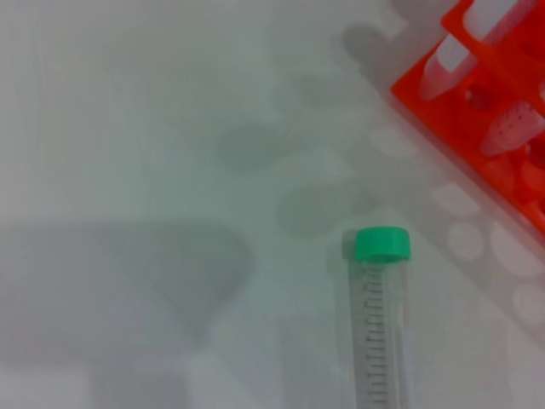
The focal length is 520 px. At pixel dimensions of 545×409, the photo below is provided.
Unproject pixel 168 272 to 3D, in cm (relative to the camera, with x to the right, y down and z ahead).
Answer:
(-3.6, 2.4, 18.7)

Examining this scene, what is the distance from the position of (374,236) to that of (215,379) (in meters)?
0.077

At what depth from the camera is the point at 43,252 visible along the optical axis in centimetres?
18.1

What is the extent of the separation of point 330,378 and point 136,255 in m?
0.082

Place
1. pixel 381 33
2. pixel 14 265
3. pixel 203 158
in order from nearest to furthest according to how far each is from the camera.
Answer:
1. pixel 14 265
2. pixel 203 158
3. pixel 381 33

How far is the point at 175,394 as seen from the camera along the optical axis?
175 mm

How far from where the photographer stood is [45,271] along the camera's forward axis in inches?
7.05

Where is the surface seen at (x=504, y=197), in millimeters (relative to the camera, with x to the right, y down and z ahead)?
(100, -4, 220)

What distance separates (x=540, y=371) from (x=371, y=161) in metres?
0.105

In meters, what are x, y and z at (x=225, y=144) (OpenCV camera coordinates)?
(-0.017, -0.025, 0.207)

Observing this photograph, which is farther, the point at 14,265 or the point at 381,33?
the point at 381,33

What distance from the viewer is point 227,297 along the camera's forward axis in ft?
0.618

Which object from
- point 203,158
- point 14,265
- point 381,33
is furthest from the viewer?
point 381,33

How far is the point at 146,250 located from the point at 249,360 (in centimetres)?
5.4

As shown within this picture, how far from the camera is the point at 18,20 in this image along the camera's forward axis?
206mm

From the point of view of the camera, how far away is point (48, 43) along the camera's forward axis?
206 mm

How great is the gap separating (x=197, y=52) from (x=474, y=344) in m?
0.161

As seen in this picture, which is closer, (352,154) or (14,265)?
(14,265)

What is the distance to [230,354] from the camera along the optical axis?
18.3cm

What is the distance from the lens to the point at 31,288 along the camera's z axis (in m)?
0.176

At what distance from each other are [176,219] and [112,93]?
0.057m

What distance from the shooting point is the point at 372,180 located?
0.215 metres
